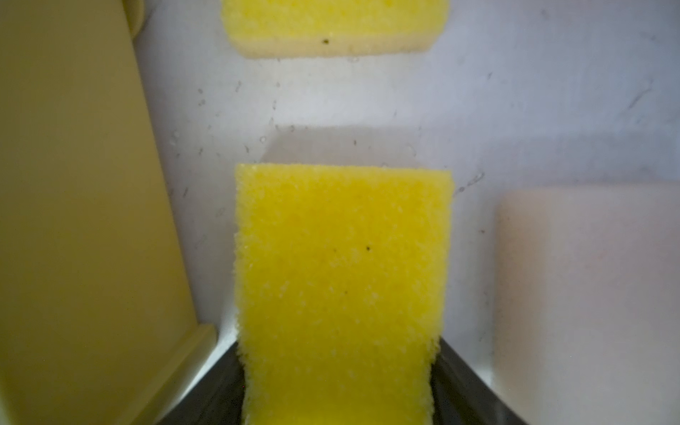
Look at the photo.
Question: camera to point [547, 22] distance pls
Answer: 8.6 centimetres

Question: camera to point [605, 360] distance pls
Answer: 7.7 centimetres

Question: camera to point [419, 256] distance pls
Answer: 7.8 centimetres

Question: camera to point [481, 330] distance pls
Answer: 10.5 centimetres

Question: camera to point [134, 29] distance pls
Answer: 8.2 centimetres

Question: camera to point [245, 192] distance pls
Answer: 7.4 centimetres

